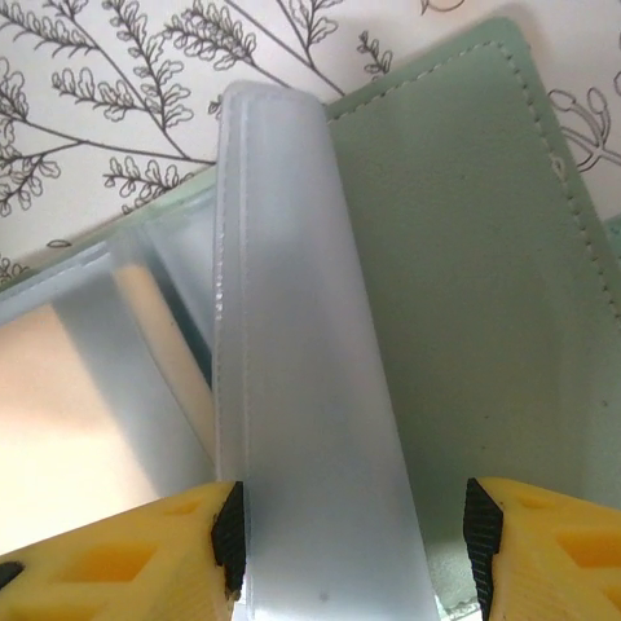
1. What would it take, sideways and vertically, for the arm to point at the holder at [490, 259]? Answer in a sentence.
To line the gripper up with the holder at [490, 259], it should move 2.6 cm to the right and 3.9 cm up.
2. Is the pale orange card at [38, 414] left or right of the robot hand? Answer in a sentence.
In this image, the pale orange card at [38, 414] sits on the gripper's left.
3. Can you tell how far the pale orange card at [38, 414] is from the camera? Answer in a sentence.
The distance from the camera to the pale orange card at [38, 414] is 10.5 cm.
4. Along the gripper's pointing direction, how far is the fingertip plane from the holder at [490, 259]? Answer in a sentence.
Along where the gripper points, the separation between its tips and the holder at [490, 259] is 2.3 cm.
